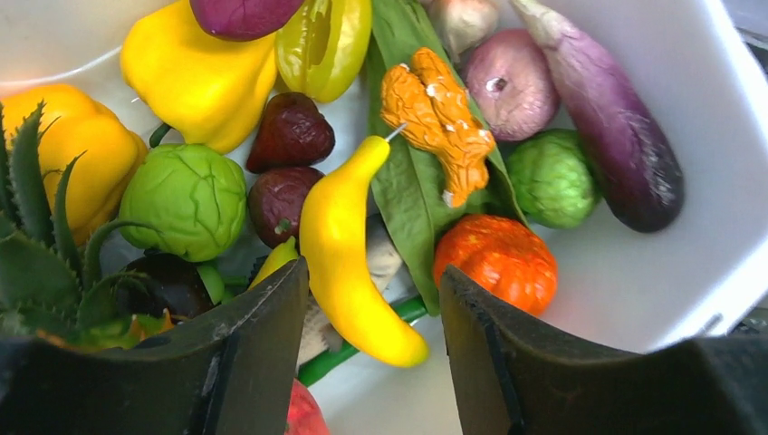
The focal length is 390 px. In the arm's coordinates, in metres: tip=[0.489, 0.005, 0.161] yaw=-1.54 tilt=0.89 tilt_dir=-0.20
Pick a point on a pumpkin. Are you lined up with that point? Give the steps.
Pumpkin: pixel (489, 245)
Going straight down, the gripper lands at: (345, 256)
Offset right in the image ≈ 0.090 m
Offset up in the image ≈ 0.003 m
Image right, in the arm's axes = (cos(yaw), sin(yaw)) = (cos(-1.54), sin(-1.54)) = (0.031, -1.000)
Image up, in the arm's axes = (-sin(yaw), cos(yaw)) = (1.000, 0.031)
Move = offset right × image right + offset up × image up = 0.090 × (0.031, -1.000) + 0.003 × (1.000, 0.031) = (0.006, -0.090) m
Target = tip + move = (0.489, 0.005) + (0.006, -0.090) = (0.495, -0.085) m
Distance to move = √(0.006² + (-0.090)²) = 0.090 m
Lined up (within 0.02 m)? 0.090 ≥ 0.02, so no
